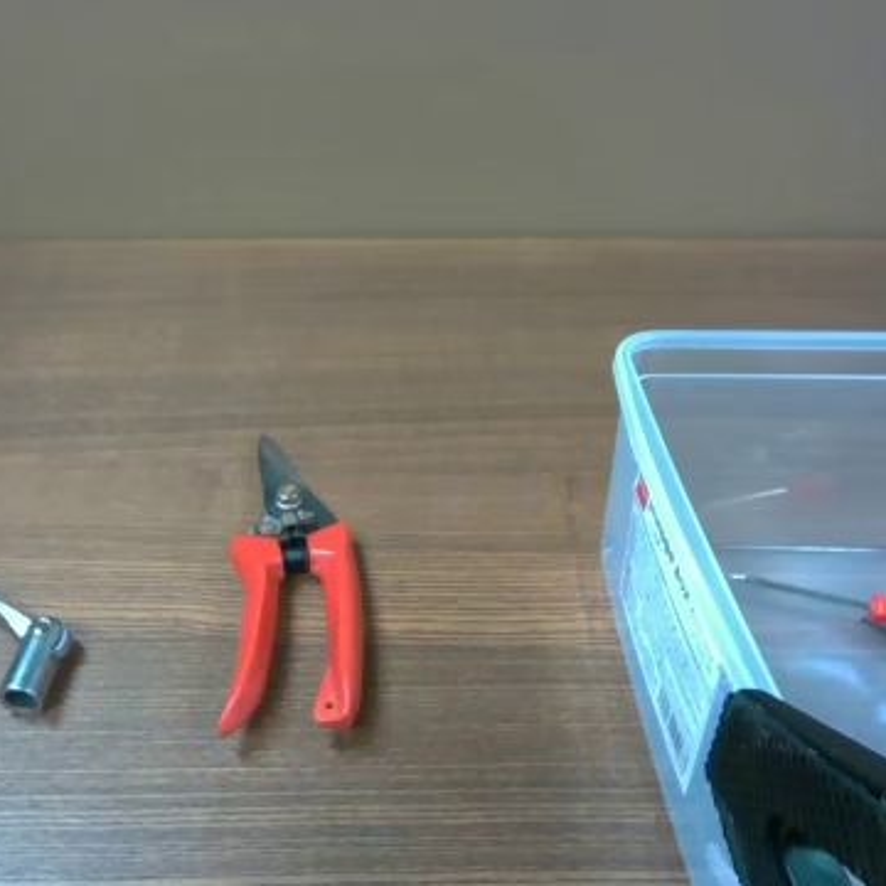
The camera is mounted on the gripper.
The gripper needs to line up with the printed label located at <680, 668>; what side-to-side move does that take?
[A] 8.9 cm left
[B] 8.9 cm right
B

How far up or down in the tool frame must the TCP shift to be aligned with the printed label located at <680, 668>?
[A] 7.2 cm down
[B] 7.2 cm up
A

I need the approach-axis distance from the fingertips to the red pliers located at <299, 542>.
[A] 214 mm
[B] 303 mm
A

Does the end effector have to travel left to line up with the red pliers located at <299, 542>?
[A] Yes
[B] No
A

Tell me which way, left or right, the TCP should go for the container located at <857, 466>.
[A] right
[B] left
A

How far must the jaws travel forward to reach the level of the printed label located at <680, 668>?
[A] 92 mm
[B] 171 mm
A

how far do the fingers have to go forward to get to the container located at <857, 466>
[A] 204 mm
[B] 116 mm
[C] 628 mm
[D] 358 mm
A

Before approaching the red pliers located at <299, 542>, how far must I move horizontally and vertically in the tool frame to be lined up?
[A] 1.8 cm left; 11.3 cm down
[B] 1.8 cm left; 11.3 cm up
A

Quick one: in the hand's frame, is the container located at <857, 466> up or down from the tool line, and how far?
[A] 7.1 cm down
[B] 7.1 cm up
A

